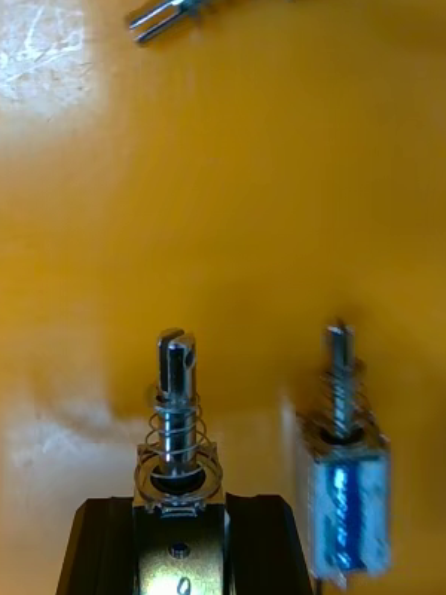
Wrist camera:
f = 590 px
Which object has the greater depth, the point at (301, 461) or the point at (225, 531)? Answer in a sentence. The point at (301, 461) lies farther out.
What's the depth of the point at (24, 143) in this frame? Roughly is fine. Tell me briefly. Somewhere near 0.10 m.
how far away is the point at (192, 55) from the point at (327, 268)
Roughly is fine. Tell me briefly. Roughly 0.05 m in a straight line.
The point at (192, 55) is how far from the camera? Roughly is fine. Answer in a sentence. It's about 0.09 m away.
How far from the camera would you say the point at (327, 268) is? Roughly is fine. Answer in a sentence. It's about 0.11 m away.
